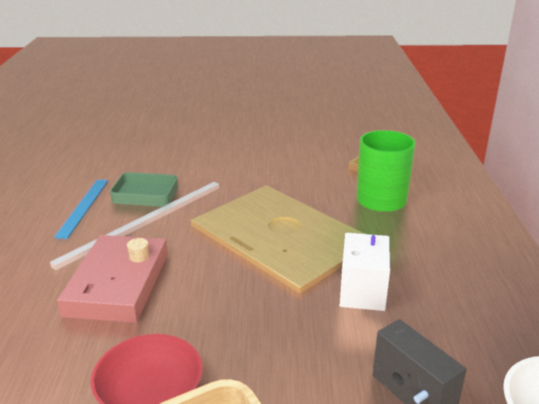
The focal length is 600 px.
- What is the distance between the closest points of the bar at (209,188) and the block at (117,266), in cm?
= 0.6
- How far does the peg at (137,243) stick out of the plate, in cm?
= 1.7
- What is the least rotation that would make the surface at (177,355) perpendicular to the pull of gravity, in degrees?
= 44
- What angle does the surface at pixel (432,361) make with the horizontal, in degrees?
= 0
